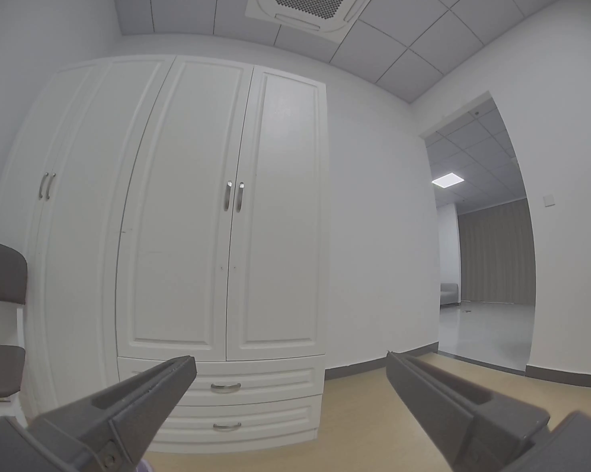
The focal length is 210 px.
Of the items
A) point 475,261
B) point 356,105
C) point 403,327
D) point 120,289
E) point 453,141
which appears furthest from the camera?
point 475,261

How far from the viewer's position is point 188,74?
0.759 m

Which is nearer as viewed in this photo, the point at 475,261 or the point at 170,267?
the point at 170,267

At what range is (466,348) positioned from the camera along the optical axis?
1.708 meters

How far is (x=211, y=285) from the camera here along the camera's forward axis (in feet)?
2.204

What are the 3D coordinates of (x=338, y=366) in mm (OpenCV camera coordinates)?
(326, 952, 1344)

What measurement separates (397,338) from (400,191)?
1.341 m

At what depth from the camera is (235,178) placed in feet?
2.506

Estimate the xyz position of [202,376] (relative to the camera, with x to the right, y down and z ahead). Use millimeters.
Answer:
(-326, 489, 588)

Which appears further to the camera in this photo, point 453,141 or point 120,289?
point 453,141

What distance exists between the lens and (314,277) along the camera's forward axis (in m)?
0.808

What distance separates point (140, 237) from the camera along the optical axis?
0.608 m

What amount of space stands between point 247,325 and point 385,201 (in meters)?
1.563

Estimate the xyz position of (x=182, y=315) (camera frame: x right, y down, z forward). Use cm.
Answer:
(-38.5, 26.6, 61.6)

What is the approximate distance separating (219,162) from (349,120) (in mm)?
1503

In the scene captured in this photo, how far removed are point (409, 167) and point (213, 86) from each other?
195.6 centimetres

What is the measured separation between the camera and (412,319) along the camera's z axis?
5.490ft

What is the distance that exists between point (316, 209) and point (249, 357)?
634 millimetres

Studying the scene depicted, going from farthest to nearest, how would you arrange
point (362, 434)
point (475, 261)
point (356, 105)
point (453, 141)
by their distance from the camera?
1. point (475, 261)
2. point (453, 141)
3. point (356, 105)
4. point (362, 434)

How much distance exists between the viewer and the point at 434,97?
1974 millimetres

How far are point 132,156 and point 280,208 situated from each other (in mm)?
617

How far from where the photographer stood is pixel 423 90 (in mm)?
2068

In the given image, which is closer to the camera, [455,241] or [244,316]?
[244,316]
